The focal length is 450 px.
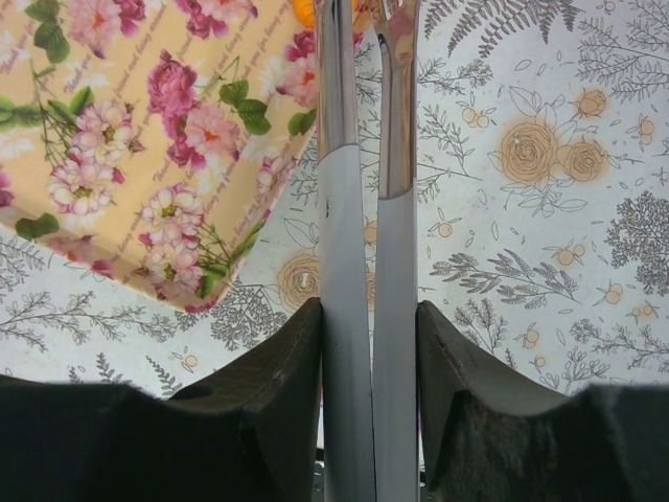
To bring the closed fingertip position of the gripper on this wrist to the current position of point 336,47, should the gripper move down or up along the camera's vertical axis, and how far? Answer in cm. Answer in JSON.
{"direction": "up", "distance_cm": 8.5}

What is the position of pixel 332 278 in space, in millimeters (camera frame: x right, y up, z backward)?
(0, -8, -132)

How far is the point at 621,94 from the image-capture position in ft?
0.962

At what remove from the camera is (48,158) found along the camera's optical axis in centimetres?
28.4

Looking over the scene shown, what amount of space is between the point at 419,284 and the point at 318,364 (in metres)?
0.187

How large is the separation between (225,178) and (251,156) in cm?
2.1

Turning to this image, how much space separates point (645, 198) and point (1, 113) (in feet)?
1.368

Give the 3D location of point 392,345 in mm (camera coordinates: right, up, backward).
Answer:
(17, -27, -127)

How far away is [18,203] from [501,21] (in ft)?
1.055

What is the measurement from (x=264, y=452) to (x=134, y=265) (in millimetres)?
251

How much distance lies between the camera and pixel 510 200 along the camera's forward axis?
298 mm

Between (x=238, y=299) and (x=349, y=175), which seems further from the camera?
(x=238, y=299)

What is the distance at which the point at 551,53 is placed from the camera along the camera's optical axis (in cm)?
28.9

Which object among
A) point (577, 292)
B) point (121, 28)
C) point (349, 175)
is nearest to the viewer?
point (349, 175)

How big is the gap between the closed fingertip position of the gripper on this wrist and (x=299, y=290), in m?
0.155

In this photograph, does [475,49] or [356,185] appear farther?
[475,49]

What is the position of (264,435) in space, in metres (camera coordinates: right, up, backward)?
(-0.010, -0.028, -0.068)

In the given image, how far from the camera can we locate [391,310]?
0.129 m

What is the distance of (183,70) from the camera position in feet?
0.919

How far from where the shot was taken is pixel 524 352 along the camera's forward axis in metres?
0.308

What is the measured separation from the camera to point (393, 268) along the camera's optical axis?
0.132 m

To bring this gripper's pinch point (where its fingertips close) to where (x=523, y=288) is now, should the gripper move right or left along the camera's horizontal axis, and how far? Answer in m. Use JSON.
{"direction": "right", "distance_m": 0.119}

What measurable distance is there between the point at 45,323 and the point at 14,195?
0.081 m

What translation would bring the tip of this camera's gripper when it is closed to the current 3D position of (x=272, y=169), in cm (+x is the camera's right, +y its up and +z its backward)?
(-5.1, 7.1, -14.0)

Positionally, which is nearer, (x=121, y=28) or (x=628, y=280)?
(x=121, y=28)

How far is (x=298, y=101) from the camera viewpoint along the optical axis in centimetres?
28.5

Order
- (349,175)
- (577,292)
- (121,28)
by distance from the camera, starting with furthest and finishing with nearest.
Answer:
(577,292), (121,28), (349,175)
